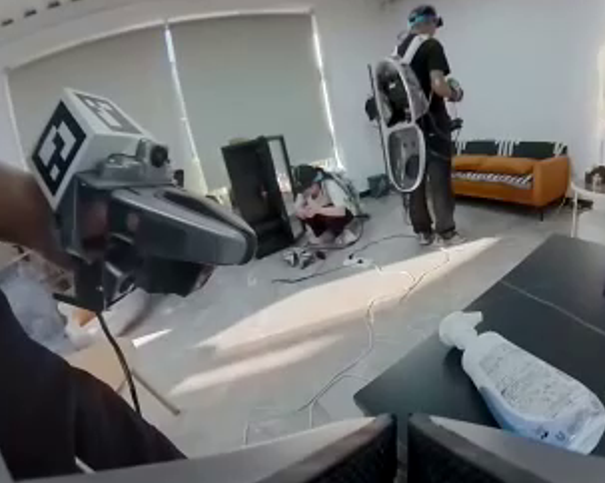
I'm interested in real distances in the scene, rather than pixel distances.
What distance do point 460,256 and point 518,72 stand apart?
2127 mm

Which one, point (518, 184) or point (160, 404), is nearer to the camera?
point (160, 404)

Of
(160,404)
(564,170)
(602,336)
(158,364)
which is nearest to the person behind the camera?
(602,336)

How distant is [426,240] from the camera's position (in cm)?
235.6

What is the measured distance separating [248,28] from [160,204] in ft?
12.619

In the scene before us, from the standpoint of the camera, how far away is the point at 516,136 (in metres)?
2.563

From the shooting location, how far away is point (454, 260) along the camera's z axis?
195.1cm

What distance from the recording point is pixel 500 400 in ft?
0.534

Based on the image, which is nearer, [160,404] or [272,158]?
[160,404]

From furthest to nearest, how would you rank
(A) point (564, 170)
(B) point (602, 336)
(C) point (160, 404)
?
1. (A) point (564, 170)
2. (C) point (160, 404)
3. (B) point (602, 336)

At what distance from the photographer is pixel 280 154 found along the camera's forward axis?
9.596ft

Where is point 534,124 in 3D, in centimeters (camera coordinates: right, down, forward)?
(222.4, -126.2, 233.5)

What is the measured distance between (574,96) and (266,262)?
3.248 meters

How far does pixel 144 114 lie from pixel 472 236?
3403 mm

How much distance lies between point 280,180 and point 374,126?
1.717 metres

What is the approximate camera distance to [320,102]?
3631 mm

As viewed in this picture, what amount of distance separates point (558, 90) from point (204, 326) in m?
3.597

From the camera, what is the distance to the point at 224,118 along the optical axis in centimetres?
334.6

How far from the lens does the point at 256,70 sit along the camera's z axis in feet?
10.964

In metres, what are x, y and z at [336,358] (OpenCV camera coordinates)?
(0.145, 0.570, 1.420)

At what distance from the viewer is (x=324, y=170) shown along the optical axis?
257.0cm

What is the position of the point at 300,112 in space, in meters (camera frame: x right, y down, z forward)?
(-0.077, -1.530, 3.579)

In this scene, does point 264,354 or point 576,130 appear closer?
point 264,354
